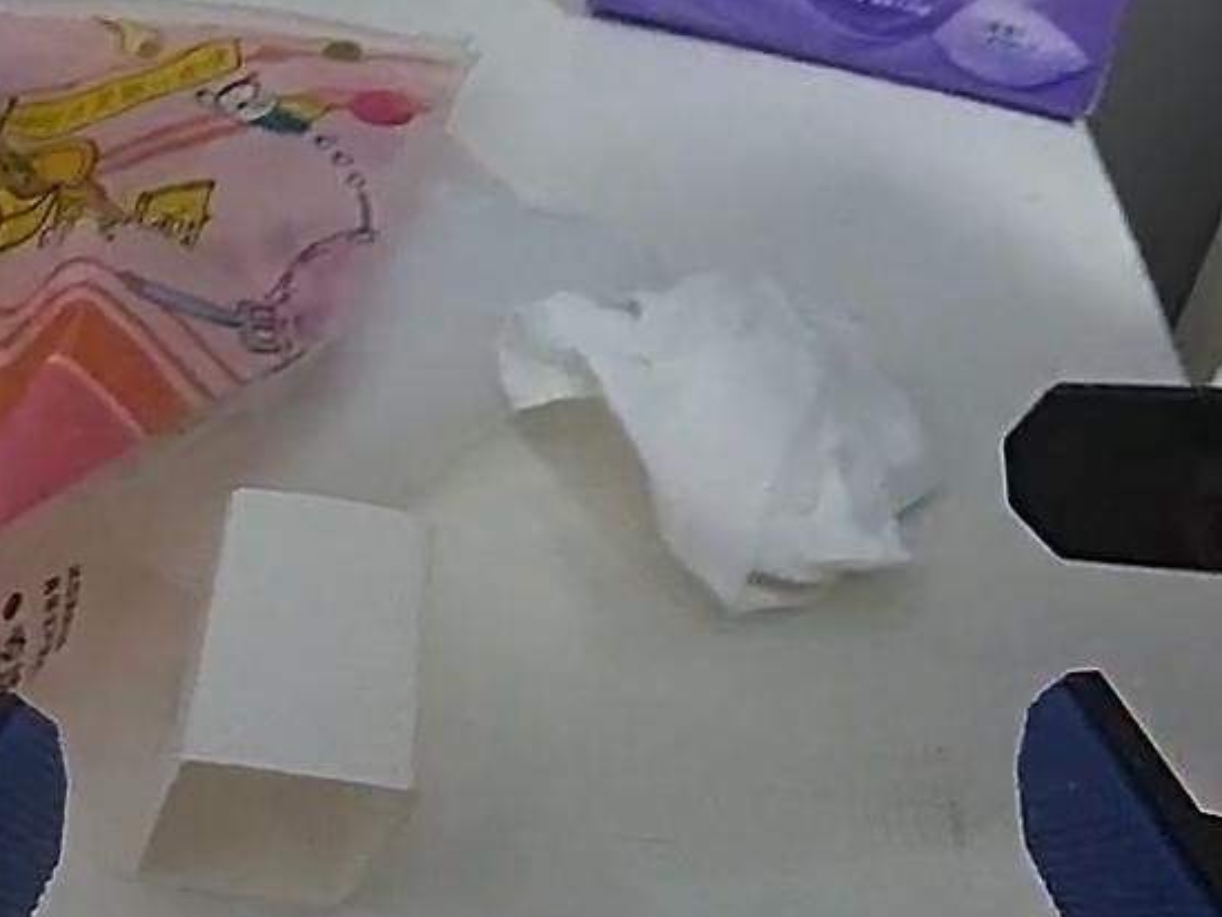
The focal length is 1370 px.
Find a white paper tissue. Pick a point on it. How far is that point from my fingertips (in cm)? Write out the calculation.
Where the fingertips would meet: at (532, 705), depth ≈ 13.1 cm
White paper tissue: at (777, 444), depth ≈ 20.7 cm
Ahead = object depth − fingertip depth = 20.7 − 13.1 = 7.6 cm
Right of the fingertips ≈ 3.7 cm
Down from the fingertips ≈ -2.0 cm
Straight-line distance = √(ahead² + right² + down²) = √(7.6² + 3.7² + (-2.0)²) = 8.7 cm
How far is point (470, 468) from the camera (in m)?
0.215
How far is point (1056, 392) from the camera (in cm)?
12.7
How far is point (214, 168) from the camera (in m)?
0.249
